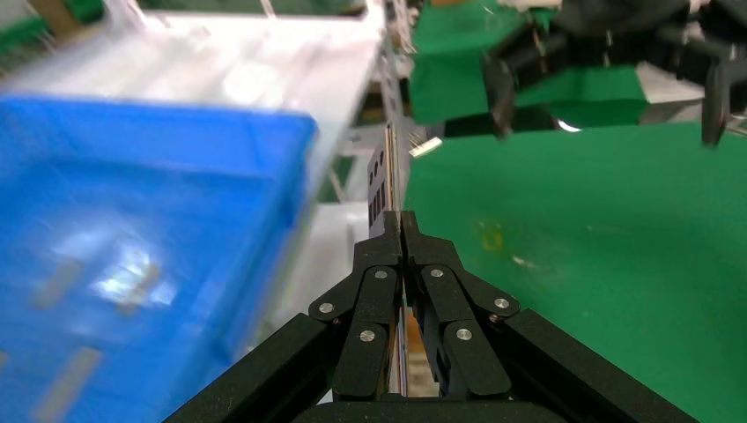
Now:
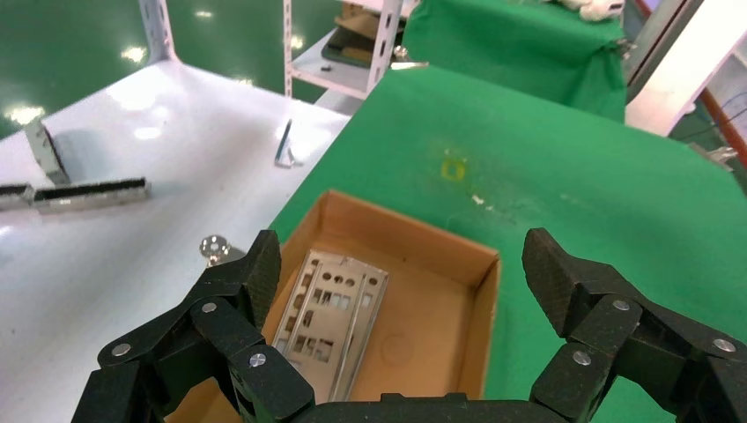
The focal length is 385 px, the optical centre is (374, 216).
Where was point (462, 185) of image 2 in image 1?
[502, 251]
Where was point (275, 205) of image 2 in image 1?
hidden
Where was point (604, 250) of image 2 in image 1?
[639, 269]
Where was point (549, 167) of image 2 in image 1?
[571, 203]
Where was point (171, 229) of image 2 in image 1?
hidden
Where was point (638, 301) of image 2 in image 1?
on the gripper
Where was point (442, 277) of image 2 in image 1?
hidden
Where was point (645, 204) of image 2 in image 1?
[667, 207]
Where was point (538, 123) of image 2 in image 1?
[551, 161]
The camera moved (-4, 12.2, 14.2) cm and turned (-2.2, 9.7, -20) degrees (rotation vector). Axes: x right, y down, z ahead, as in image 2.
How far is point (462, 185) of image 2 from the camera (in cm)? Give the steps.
In image 1: (502, 251)
Lens distortion: small
Corrected for the turn = (502, 251) rotated by (2.2, -9.7, 20) degrees = (418, 264)
Disparity in y = 264 − 185 = 79 px
Pixels from centre = 264 − 216 = 48 px
Depth = (focal length × move down − pixels from centre × move ahead) ÷ disparity = (385 × 12.2 − 48 × 14.2) ÷ 79 = (4697 − 681.6) ÷ 79 = 4015.4 ÷ 79 = 50.8 cm
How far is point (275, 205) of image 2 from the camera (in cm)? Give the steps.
In image 1: hidden, so can't triangulate
Estimated depth ≈ 56.3 cm
